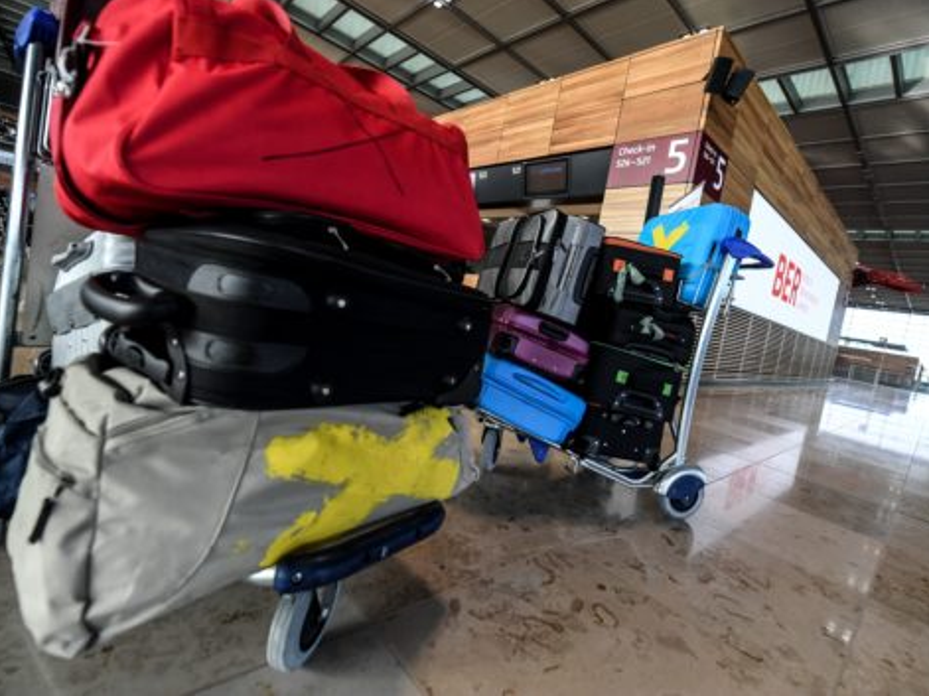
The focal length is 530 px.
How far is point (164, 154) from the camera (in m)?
0.800
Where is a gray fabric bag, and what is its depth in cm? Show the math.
Pixel: (198, 497)
Endpoints: (8, 541), (466, 434)
Apparent size = √((466 − 8)² + (541 − 434)²) = 470 px
Actual size ≈ 71.7 cm
Depth = focal length × actual size / apparent size = 530 × 71.7 / 470 = 80.9 cm
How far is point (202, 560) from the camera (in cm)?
81.7
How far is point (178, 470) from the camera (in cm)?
80.6
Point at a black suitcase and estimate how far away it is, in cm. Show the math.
Pixel: (292, 320)
Endpoints: (83, 296), (486, 340)
Apparent size = √((486 − 83)² + (340 − 296)²) = 405 px
Actual size ≈ 65.2 cm
Depth = focal length × actual size / apparent size = 530 × 65.2 / 405 = 85.3 cm
